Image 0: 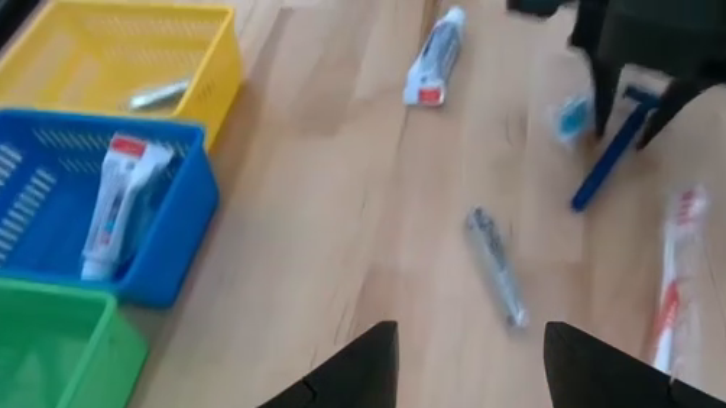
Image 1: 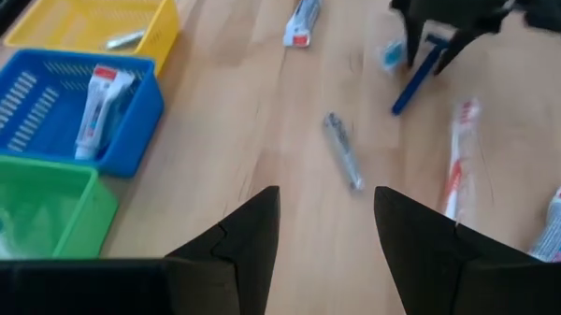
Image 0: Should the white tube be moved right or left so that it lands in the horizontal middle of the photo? right
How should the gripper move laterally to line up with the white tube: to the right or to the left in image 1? left
